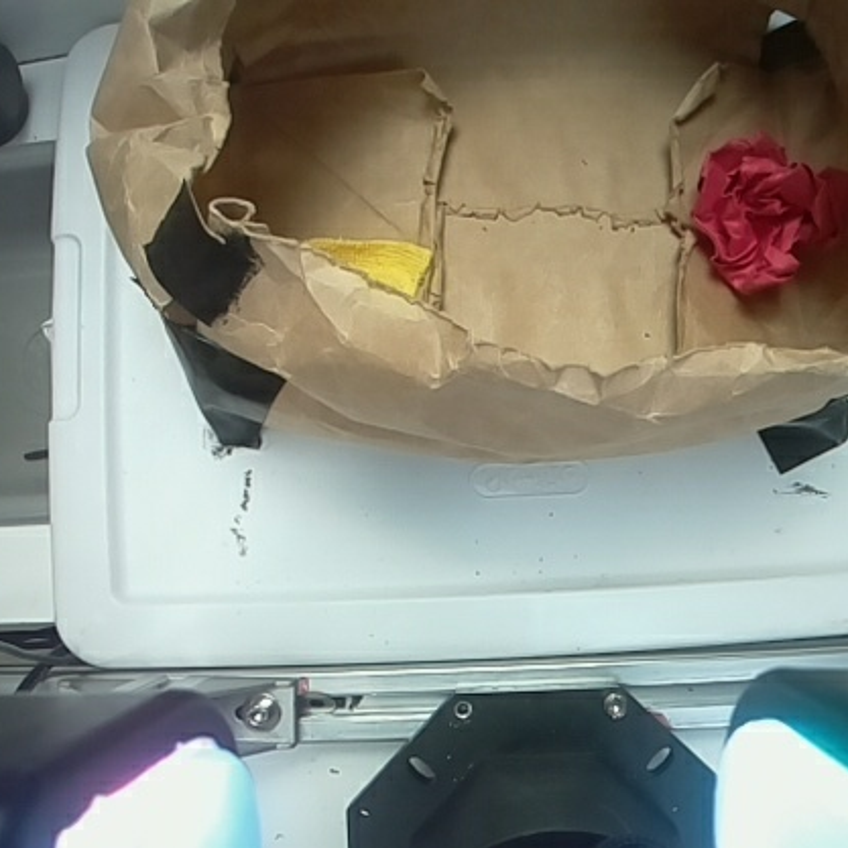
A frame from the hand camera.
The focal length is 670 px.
Find the red paper. Give the pixel, then the depth in cm. It may not be in the frame, in which case answer "NOT_FOUND".
=> (769, 214), 26 cm
